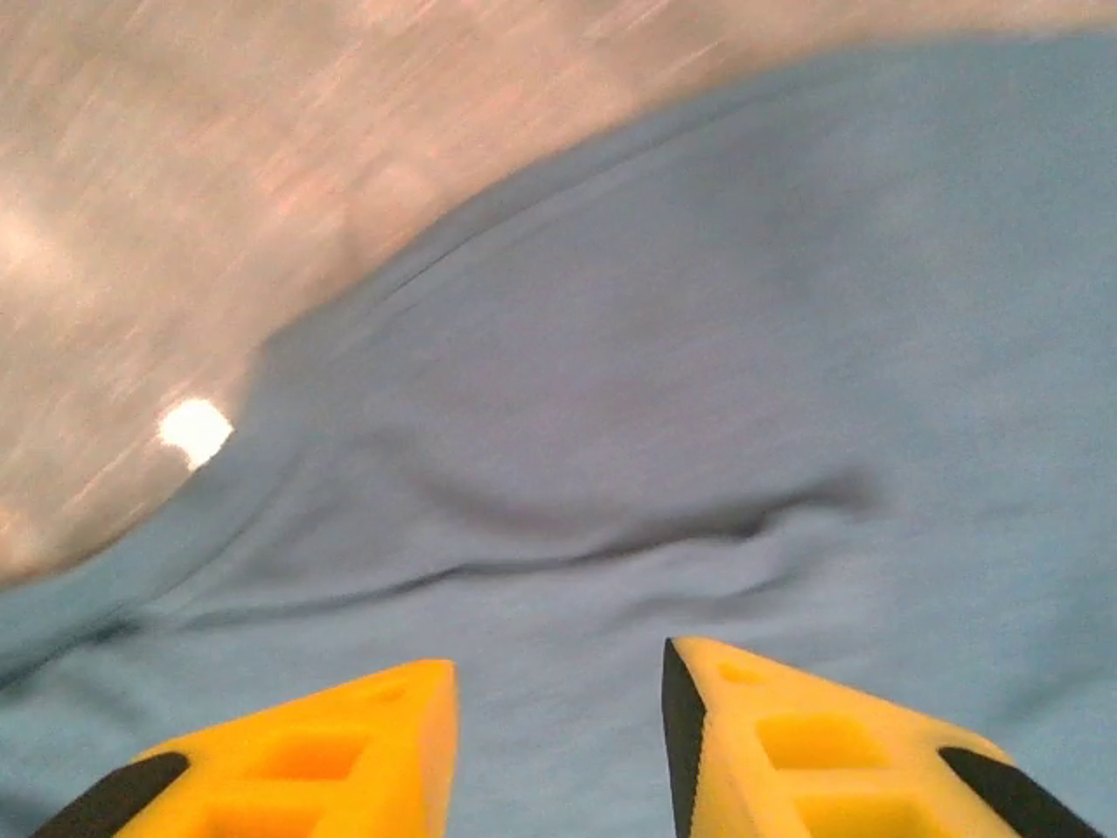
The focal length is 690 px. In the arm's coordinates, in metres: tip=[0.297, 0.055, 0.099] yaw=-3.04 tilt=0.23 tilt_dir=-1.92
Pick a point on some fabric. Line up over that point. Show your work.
Fabric: at (700, 384)
Spot straight below the gripper: (526, 465)
Offset right in the image ≈ 0.047 m
Offset up in the image ≈ 0.020 m
Image right, in the arm's axes = (cos(yaw), sin(yaw)) = (cos(-3.04), sin(-3.04)) = (-0.995, -0.101)
Image up, in the arm's axes = (-sin(yaw), cos(yaw)) = (0.101, -0.995)
Move = offset right · image right + offset up · image up = 0.047 · (-0.995, -0.101) + 0.020 · (0.101, -0.995) = (-0.045, -0.025) m
New position = tip + move = (0.297, 0.055) + (-0.045, -0.025) = (0.252, 0.030) m
Length of the move = √((-0.045)² + (-0.025)²) = 0.051 m
Lined up already (within 0.02 m)? 0.051 ≥ 0.02, so no
